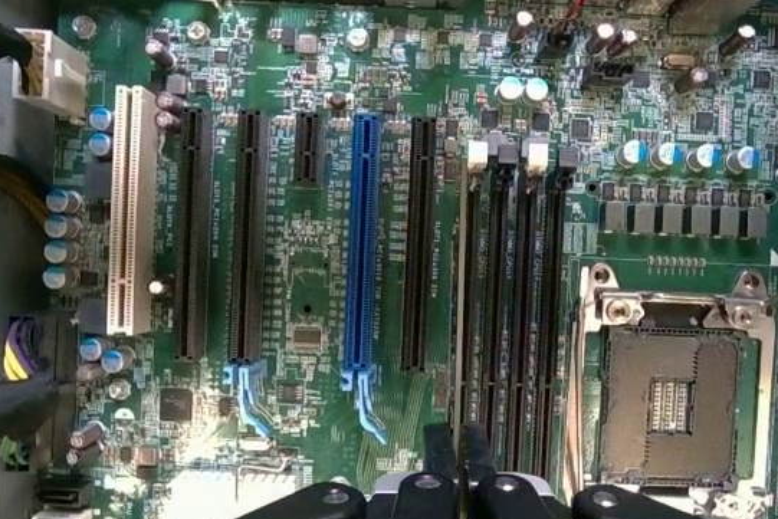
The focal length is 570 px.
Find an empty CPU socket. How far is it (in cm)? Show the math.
Position in the image: (670, 398)
Endpoints: (665, 484), (673, 329)
Span in the image = sqrt((673 - 665)^2 + (484 - 329)^2) = 155 px
Real span: about 5.7 cm
Depth = focal length * real span / span in the image = 570 * 5.7 / 155 = 21.0 cm
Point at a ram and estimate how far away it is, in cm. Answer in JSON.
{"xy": [465, 306], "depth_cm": 20.4}
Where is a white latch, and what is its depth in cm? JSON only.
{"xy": [476, 153], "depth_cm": 18.7}
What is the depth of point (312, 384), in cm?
20.7
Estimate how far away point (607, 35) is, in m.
0.194
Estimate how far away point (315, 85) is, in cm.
20.4
